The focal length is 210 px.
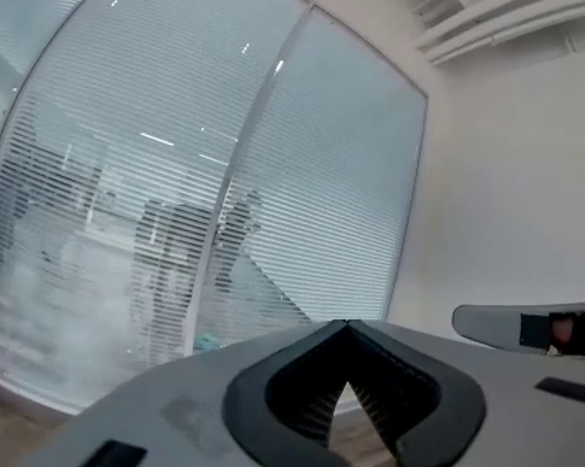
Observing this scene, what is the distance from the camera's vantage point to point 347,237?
44.65 inches

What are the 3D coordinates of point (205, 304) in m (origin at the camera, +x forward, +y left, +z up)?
(0.924, 0.385, -0.308)

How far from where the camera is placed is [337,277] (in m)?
1.135

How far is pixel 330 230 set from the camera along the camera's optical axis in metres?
1.096

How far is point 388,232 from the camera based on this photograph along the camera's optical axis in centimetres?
123.1

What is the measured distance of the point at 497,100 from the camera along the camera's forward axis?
922mm

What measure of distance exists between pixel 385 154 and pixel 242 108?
86.0cm

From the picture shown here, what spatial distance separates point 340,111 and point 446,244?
110.9 centimetres

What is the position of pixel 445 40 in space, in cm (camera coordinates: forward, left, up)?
(103.4, -113.9, 156.3)

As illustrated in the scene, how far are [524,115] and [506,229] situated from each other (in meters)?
0.808

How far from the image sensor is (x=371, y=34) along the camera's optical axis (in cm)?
104.9

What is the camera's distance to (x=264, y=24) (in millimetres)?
857

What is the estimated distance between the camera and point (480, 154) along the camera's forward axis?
1.046 meters

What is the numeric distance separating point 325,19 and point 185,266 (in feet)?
5.128

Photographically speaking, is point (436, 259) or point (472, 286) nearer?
point (472, 286)

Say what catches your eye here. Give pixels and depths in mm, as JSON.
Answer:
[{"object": "pale slatted blind", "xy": [152, 209], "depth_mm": 823}]

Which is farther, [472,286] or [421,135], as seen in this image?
[421,135]
